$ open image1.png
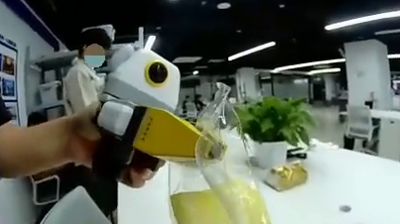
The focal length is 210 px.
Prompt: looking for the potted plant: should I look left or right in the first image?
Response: Right

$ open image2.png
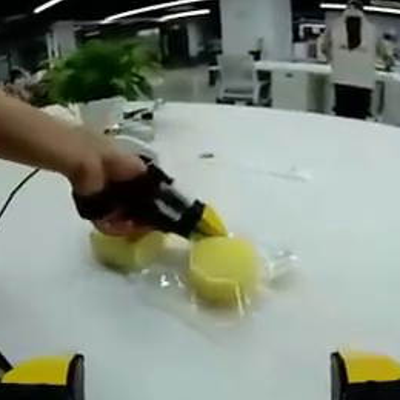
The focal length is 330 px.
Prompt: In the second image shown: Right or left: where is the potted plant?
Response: Left

